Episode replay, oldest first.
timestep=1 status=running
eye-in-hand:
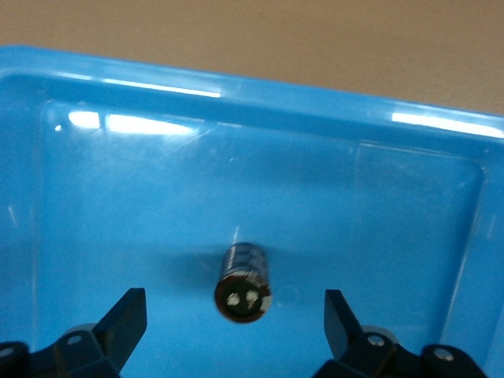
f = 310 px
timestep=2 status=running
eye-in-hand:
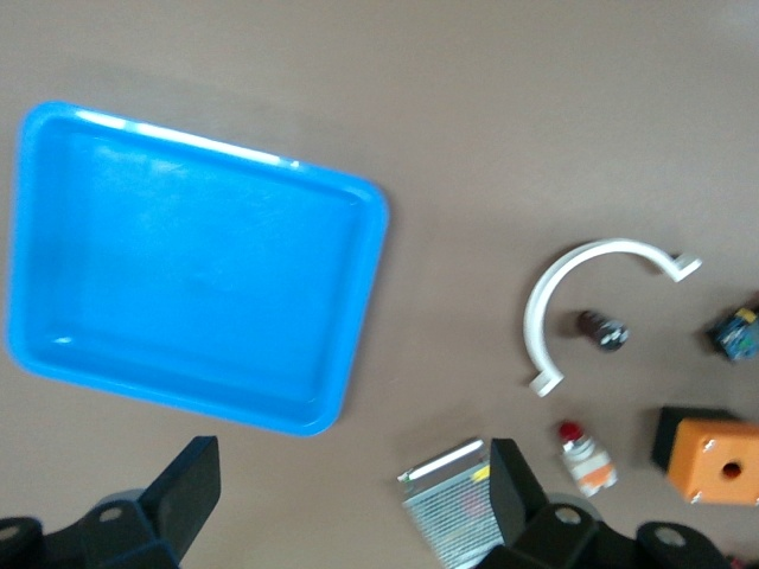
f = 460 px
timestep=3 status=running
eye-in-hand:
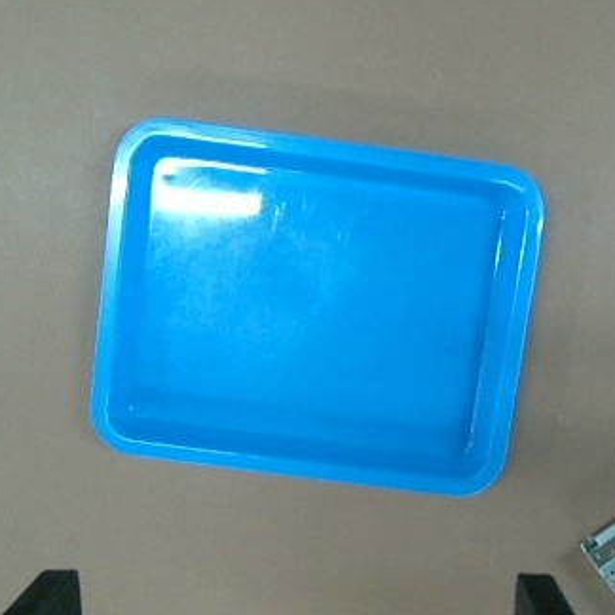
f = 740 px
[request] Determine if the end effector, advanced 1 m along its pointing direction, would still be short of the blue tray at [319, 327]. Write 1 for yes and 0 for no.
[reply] 0
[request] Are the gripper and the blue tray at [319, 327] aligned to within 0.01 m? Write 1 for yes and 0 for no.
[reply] 0
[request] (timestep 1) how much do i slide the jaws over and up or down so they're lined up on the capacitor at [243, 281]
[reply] Right by 0.005 m, up by 0.016 m.
